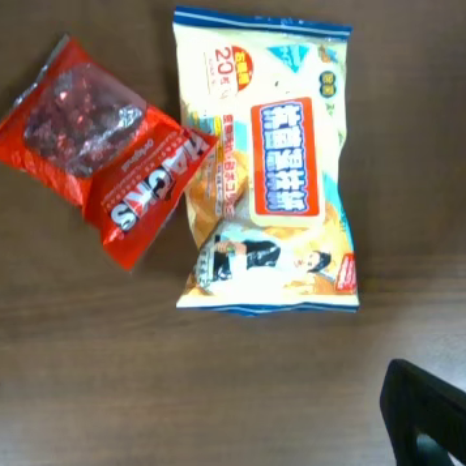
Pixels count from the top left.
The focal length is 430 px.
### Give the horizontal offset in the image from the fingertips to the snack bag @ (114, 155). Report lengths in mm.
Left: 45mm.

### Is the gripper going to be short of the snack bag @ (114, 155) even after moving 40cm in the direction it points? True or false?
False.

